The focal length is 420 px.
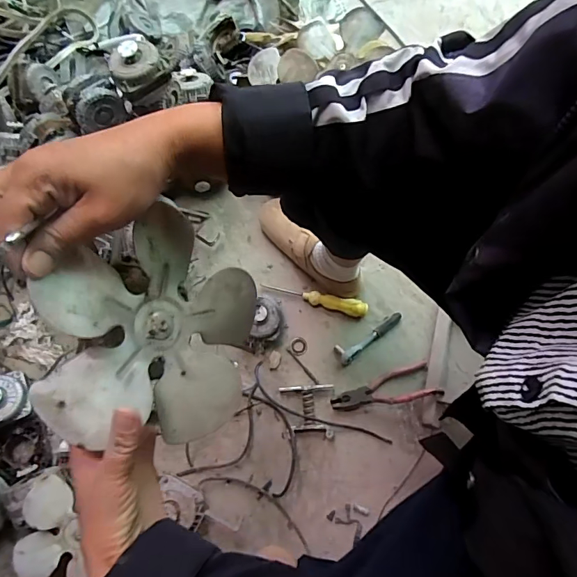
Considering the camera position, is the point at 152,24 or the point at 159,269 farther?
the point at 152,24

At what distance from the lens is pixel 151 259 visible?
0.314 meters

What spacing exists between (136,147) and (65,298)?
106 millimetres

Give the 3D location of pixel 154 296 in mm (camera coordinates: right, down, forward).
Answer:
(-103, 7, 320)

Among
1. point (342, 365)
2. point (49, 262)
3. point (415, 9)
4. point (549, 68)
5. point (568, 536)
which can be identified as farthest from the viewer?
point (415, 9)

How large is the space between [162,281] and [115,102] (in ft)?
1.637

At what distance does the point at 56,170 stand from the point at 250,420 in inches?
23.43

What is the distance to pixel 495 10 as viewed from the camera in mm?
995

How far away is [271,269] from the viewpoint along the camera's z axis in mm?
829

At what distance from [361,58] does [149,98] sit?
1.149ft

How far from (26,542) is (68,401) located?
1.637ft

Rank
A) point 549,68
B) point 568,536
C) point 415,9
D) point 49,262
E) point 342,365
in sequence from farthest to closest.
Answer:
point 415,9, point 342,365, point 49,262, point 549,68, point 568,536

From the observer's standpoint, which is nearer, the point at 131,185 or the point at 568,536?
the point at 568,536

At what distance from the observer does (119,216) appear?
25.9cm

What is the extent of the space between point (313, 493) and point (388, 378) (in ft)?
0.786

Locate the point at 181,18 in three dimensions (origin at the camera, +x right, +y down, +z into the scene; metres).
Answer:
(-0.242, -0.609, 0.942)

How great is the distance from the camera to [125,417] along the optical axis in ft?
0.858

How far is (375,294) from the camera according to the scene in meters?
0.833

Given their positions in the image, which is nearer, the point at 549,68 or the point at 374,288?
the point at 549,68

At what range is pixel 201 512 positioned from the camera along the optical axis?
67.6 centimetres

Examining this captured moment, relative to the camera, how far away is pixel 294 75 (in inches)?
27.48

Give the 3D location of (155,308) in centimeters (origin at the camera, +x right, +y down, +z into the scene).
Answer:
(-10.1, 1.6, 31.9)

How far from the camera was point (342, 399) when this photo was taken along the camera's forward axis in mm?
761
